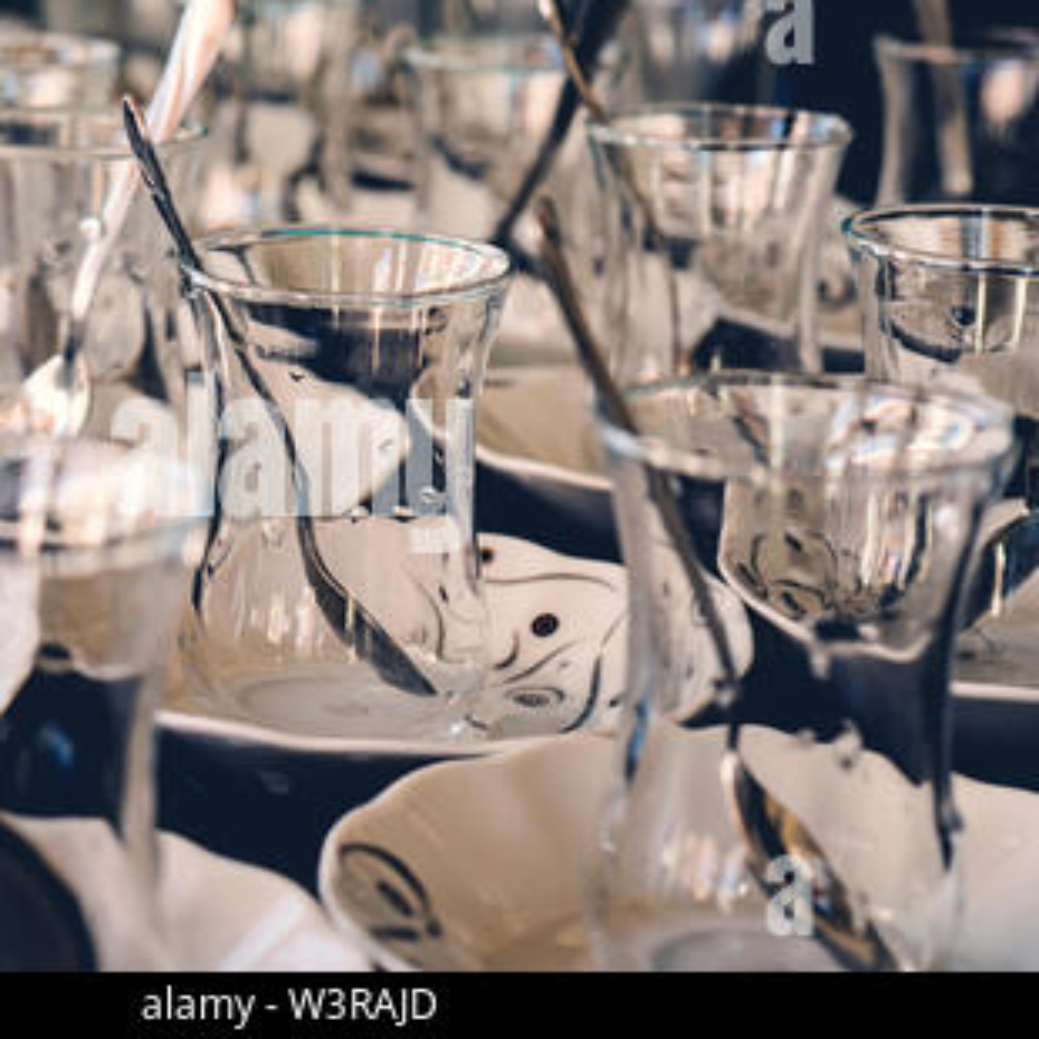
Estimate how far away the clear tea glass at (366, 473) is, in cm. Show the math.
Endpoints: (341, 227), (337, 736)
Real size ≈ 13.8 cm
Size in pixels = √((341 - 337)² + (736 - 227)²) = 509 px
Focal length ≈ 2010 px
Distance = focal length × real size / size in pixels = 2010 × 13.8 / 509 = 54.5 cm
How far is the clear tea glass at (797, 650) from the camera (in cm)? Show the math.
Endpoints: (801, 375), (801, 971)
Real size ≈ 12.1 cm
Size in pixels = 971 - 375 = 596 px
Distance = focal length × real size / size in pixels = 2010 × 12.1 / 596 = 40.8 cm
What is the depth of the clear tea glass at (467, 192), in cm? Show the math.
Endpoints: (492, 35), (516, 364)
Real size ≈ 14.7 cm
Size in pixels = √((516 - 492)² + (364 - 35)²) = 330 px
Distance = focal length × real size / size in pixels = 2010 × 14.7 / 330 = 89.5 cm
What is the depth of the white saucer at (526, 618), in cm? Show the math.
Endpoints: (174, 692), (628, 618)
Real size ≈ 13.6 cm
Size in pixels = √((628 - 174)² + (692 - 618)²) = 460 px
Distance = focal length × real size / size in pixels = 2010 × 13.6 / 460 = 59.4 cm
